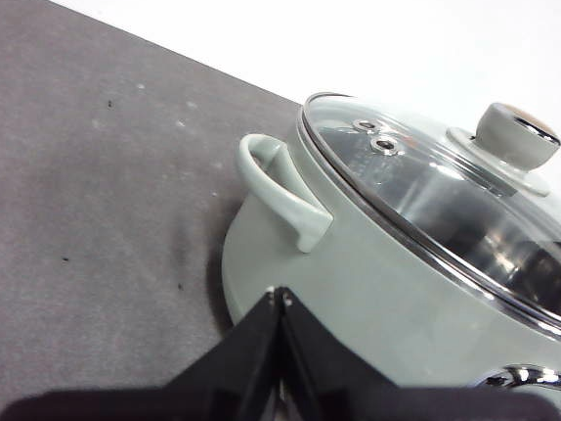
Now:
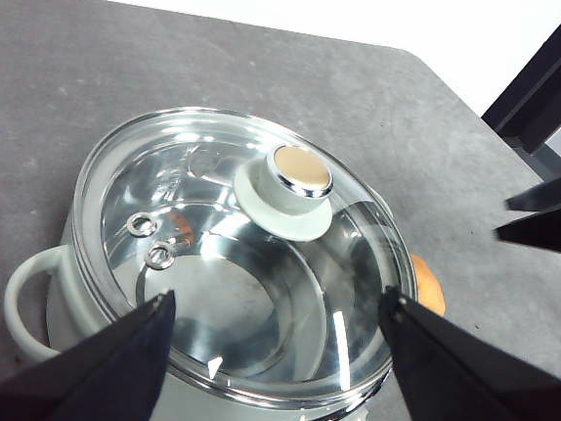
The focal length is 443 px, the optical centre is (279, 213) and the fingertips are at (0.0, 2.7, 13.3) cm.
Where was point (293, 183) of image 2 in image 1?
[528, 123]
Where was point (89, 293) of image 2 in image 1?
[317, 167]
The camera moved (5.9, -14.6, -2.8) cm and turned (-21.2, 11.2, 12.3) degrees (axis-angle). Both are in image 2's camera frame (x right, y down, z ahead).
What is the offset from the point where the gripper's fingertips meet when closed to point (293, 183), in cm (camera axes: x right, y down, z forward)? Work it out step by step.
Match in image 1: (528, 123)
Lens distortion: small
Corrected for the turn = (528, 123) rotated by (21.2, -11.2, -12.3) degrees = (412, -103)
Parallax in y = -103 - 183 = -286 px
Pixels from centre = -103 - 213 = -316 px
Depth = (focal length * move down - pixels from centre * move ahead) / parallax = (443 * (-14.6) - (-316) * (-2.8)) / (-286) = (-6467.8 - 884.8) / (-286) = -7352.6 / (-286) = 25.7 cm
Right of the camera = (x - centre x) * depth / focal length = (293 - 279) * 25.7 / 443 = 0.8 cm
Down from the camera = (y - centre y) * depth / focal length = (183 - 213) * 25.7 / 443 = -1.7 cm
From the fingertips = (right, down, depth) - fingertips = (0.8, -1.7, 25.7) - (0.0, 2.7, 13.3) = (0.8, -4.4, 12.4) cm
Is that point where the fingertips would close? no
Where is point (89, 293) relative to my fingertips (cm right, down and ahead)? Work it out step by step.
Match in image 1: (317, 167)
Lens distortion: small
Corrected for the turn = (317, 167) rotated by (21.2, -11.2, -12.3) degrees = (198, -12)
Parallax in y = -12 - 293 = -305 px
Pixels from centre = -12 - 213 = -225 px
Depth = (focal length * move down - pixels from centre * move ahead) / parallax = (443 * (-14.6) - (-225) * (-2.8)) / (-305) = (-6467.8 - 630) / (-305) = -7097.8 / (-305) = 23.3 cm
Right of the camera = (x - centre x) * depth / focal length = (89 - 279) * 23.3 / 443 = -10.0 cm
Down from the camera = (y - centre y) * depth / focal length = (293 - 213) * 23.3 / 443 = 4.2 cm
From the fingertips = (right, down, depth) - fingertips = (-10.0, 4.2, 23.3) - (0.0, 2.7, 13.3) = (-10.0, 1.5, 10.0) cm
Is that point where the fingertips would close? no
